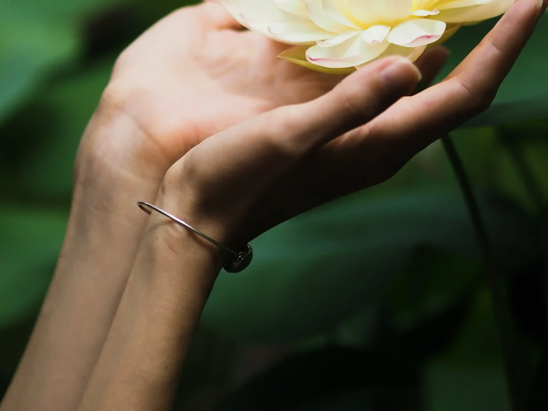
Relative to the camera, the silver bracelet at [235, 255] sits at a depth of 49.5 cm.
